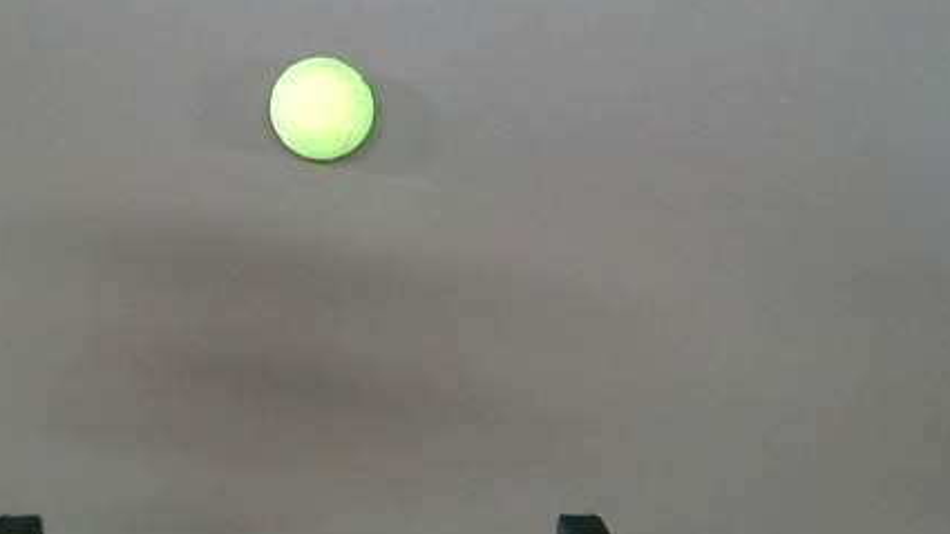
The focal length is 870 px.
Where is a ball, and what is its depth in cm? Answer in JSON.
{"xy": [323, 110], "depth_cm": 54.7}
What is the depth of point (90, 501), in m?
0.638
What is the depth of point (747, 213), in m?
0.591
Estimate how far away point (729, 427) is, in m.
0.617
